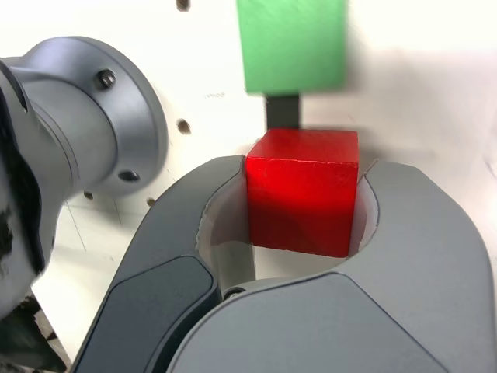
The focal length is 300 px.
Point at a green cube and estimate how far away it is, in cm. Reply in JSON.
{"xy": [291, 45], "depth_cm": 11.3}
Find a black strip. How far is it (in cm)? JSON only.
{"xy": [283, 113], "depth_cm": 16.7}
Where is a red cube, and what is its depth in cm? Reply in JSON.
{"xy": [303, 191], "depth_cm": 10.9}
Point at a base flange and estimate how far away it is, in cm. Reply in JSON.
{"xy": [93, 128], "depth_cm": 16.3}
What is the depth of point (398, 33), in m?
0.136
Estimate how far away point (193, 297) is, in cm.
6.6
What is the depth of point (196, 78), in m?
0.172
